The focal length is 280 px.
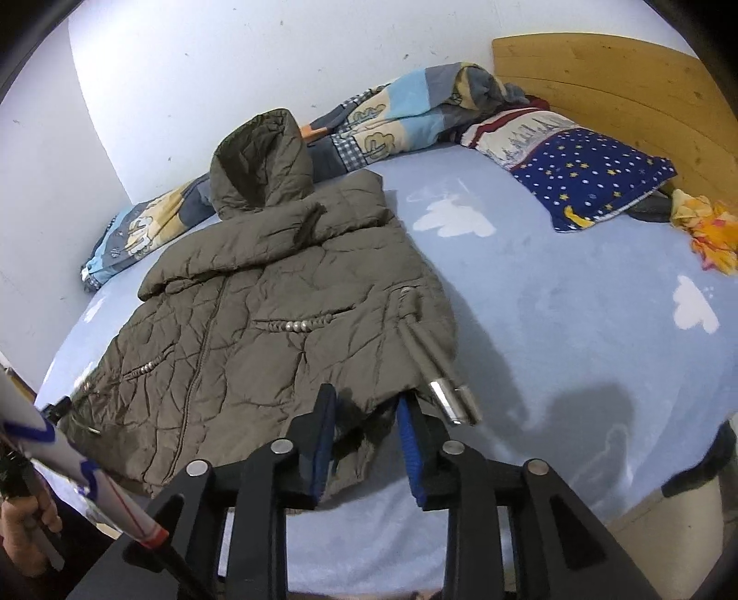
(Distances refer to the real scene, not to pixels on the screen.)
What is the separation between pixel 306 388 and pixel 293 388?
1.4 cm

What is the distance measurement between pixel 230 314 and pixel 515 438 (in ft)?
1.098

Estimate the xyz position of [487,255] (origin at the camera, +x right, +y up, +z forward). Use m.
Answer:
(0.159, 0.081, 0.334)

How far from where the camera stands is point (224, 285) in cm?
38.1

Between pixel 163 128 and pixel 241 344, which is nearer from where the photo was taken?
pixel 241 344

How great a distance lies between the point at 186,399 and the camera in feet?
0.833

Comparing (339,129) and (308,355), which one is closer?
(308,355)

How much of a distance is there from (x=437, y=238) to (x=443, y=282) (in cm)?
9.7

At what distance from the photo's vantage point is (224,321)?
322mm

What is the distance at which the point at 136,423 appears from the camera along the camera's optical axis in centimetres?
24.3

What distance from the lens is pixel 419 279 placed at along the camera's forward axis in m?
0.271

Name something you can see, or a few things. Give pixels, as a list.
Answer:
- orange cloth (711, 231)
- starred navy pillow (591, 180)

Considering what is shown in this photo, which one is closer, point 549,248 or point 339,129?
point 549,248

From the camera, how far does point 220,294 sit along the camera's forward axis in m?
0.368

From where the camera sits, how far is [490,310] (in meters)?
0.272

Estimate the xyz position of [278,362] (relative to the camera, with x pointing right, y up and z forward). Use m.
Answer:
(-0.080, -0.041, 0.255)

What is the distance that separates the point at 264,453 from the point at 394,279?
0.764 feet

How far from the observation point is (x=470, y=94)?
21.20 inches
